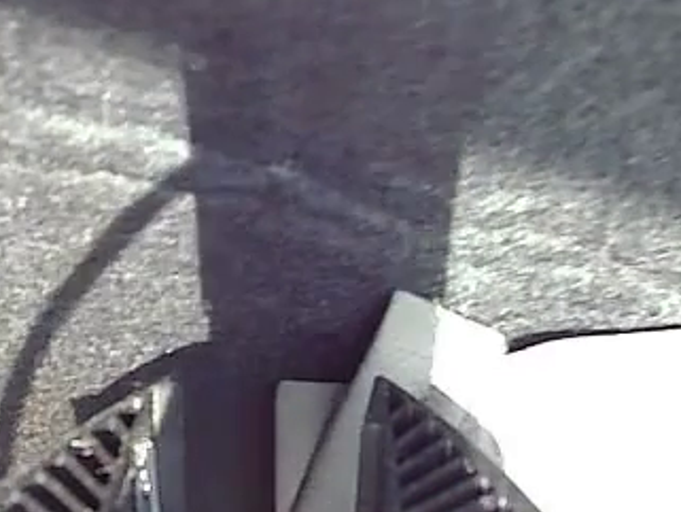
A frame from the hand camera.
Operator: Say the depth of the point at <149, 345>.
A) 147 mm
B) 273 mm
Robot: A) 147 mm
Operator: From this vantage point, how far off is the point at <497, 217>?
A) 510 mm
B) 74 mm
C) 141 mm
D) 268 mm
Robot: C) 141 mm
Operator: what is distance of the point at <60, 266> to the camera
A) 69 mm
B) 138 mm
C) 48 mm
D) 97 mm
Robot: B) 138 mm
Operator: distance camera the point at <245, 317>
A) 146 mm
B) 288 mm
C) 74 mm
Robot: A) 146 mm
Operator: Find the distance between the point at <41, 211> and the camera.
A) 133 mm
B) 215 mm
C) 82 mm
D) 347 mm
Robot: A) 133 mm
